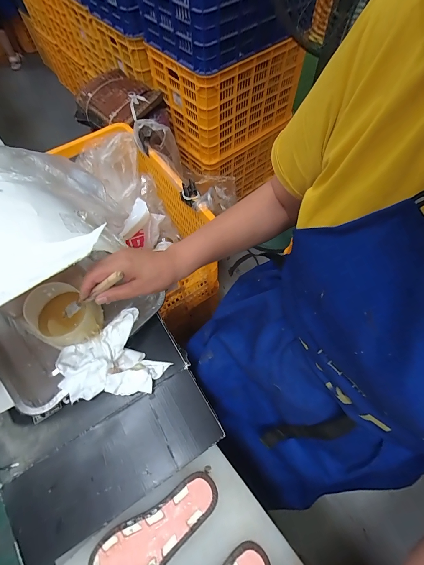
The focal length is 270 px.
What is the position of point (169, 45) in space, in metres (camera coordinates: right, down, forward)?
(-0.163, -0.910, 1.045)

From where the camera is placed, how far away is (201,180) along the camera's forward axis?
106.3cm

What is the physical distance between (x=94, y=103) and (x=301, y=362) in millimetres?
1380

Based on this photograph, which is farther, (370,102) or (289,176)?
(289,176)

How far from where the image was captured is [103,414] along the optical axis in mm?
428

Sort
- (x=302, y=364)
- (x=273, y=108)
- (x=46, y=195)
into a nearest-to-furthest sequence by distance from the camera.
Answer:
(x=302, y=364), (x=46, y=195), (x=273, y=108)

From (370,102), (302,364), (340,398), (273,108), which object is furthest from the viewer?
(273,108)

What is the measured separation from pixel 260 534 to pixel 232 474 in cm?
7.4

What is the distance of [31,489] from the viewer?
1.254 ft

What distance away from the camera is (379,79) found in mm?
206

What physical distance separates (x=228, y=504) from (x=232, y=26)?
129.5 centimetres

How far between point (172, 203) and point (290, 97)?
0.975 m

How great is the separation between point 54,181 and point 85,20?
1527mm

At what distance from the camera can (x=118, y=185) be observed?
1.018m

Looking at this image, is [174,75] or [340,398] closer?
[340,398]

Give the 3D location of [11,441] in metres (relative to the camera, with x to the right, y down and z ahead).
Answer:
(-0.302, 0.241, 0.411)

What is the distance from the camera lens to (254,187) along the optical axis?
181.1cm

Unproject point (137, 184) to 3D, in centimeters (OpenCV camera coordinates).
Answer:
(-26.0, -34.3, 95.5)

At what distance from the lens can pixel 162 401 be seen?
1.417 ft

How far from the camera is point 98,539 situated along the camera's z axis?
1.174ft

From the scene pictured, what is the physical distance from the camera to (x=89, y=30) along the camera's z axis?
1.472 metres

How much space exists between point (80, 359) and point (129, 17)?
1.370m

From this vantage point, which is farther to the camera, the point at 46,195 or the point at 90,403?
the point at 46,195
